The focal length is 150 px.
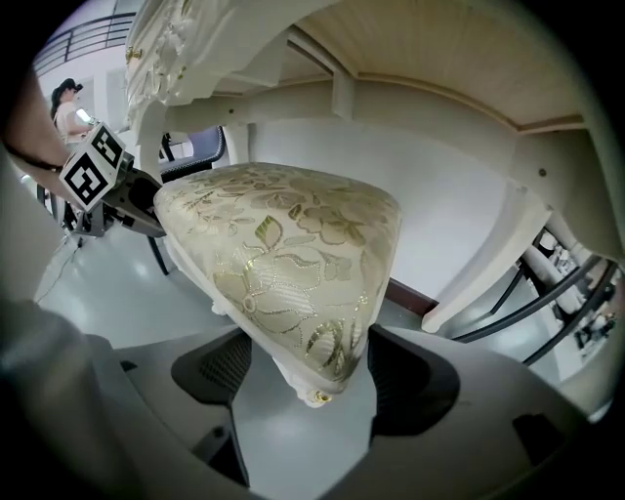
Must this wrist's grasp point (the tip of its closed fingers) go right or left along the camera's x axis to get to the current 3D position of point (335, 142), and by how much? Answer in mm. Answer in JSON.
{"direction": "right", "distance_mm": 76}

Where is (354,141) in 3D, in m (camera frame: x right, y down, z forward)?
(0.116, -0.309, 0.340)

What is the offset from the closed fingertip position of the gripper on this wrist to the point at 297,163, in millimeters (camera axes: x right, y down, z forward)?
(-43, -366, 359)

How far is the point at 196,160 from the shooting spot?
0.452 meters

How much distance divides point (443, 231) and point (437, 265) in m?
0.112

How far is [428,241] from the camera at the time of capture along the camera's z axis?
361 mm

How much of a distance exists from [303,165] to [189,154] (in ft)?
2.331

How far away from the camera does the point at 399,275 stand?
0.471 meters

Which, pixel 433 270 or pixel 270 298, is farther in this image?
pixel 433 270

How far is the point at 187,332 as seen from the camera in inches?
13.49

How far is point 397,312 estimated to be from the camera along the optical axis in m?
0.481

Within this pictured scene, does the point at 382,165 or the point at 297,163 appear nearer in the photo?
the point at 382,165

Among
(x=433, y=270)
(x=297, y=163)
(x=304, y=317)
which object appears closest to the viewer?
(x=304, y=317)

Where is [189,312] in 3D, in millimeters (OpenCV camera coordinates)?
(-411, 199, 392)

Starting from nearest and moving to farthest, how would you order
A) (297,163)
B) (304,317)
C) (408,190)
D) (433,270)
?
(304,317) < (408,190) < (433,270) < (297,163)

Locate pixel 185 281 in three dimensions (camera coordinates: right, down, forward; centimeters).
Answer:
(-49.7, 11.3, 46.6)

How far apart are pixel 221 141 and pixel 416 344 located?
75.7 centimetres

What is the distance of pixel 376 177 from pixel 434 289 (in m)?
0.418

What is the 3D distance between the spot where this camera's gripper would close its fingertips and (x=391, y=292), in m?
0.514

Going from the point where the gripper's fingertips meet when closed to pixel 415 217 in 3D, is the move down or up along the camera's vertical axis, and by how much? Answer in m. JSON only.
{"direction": "up", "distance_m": 0.153}

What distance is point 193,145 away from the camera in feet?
1.779

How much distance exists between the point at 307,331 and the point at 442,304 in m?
0.527

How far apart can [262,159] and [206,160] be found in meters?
0.241

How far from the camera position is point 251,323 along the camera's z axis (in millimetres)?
74

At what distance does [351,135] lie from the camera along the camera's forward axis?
0.333 meters

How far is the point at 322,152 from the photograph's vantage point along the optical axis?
1.323ft

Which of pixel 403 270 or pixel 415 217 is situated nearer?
pixel 415 217
